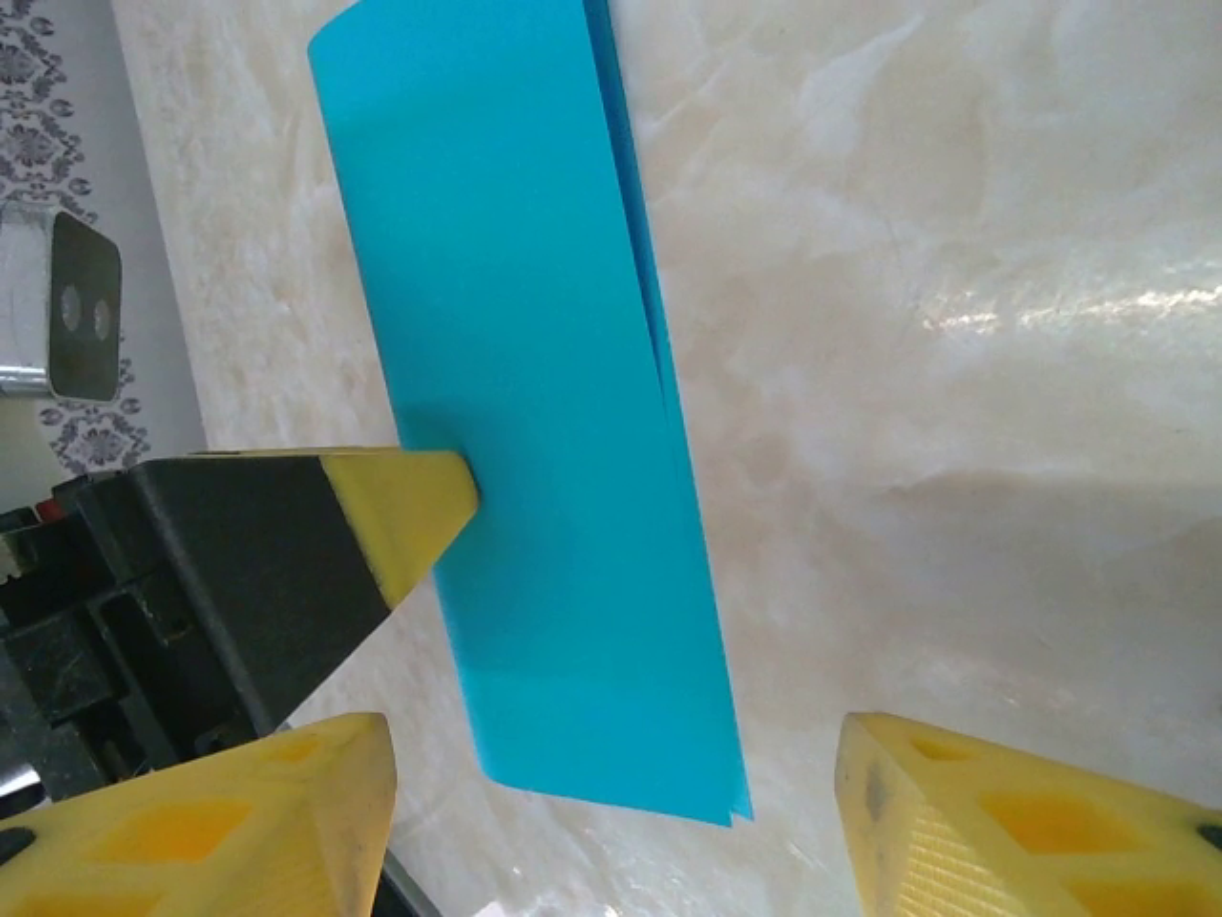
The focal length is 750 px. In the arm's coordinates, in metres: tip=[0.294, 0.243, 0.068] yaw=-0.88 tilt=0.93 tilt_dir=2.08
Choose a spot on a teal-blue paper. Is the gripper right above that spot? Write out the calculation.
Teal-blue paper: at (478, 115)
Where the gripper would land: (888, 612)
Error right in the image: about -0.115 m
Error up in the image: about 0.089 m
Image right, in the arm's axes = (cos(yaw), sin(yaw)) = (cos(-0.88), sin(-0.88)) = (0.637, -0.771)
Image up, in the arm's axes = (-sin(yaw), cos(yaw)) = (0.771, 0.637)
Move = error right * image right + error up * image up = -0.115 * (0.637, -0.771) + 0.089 * (0.771, 0.637) = (-0.005, 0.145) m
New position = tip + move = (0.294, 0.243) + (-0.005, 0.145) = (0.289, 0.388) m
Distance to move = sqrt((-0.005)^2 + 0.145^2) = 0.145 m
Lined up (within 0.02 m)? 0.145 >= 0.02, so no
